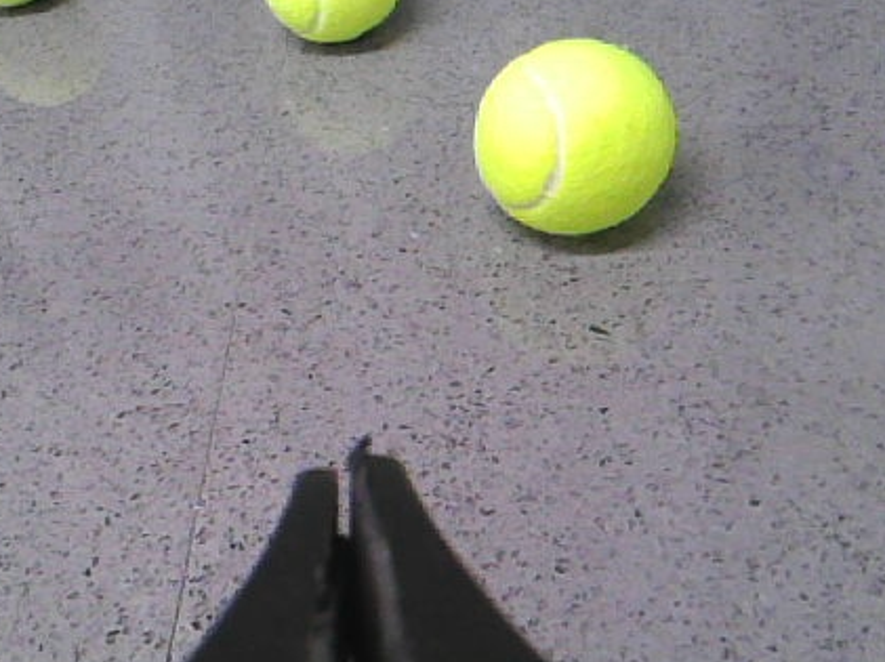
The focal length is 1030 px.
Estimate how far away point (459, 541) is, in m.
0.28
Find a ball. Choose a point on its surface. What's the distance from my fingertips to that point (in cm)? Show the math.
Where the fingertips would meet: at (358, 541), depth ≈ 11.7 cm
Ball: at (574, 125), depth ≈ 33.1 cm
Forward = object depth - fingertip depth = 33.1 - 11.7 = 21.4 cm
Right of the fingertips ≈ 7.5 cm
Down from the fingertips ≈ -7.4 cm
Distance = sqrt(forward^2 + right^2 + down^2) = sqrt(21.4^2 + 7.5^2 + (-7.4)^2) = 23.9 cm
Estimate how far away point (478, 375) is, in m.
0.33
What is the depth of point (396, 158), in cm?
42.1
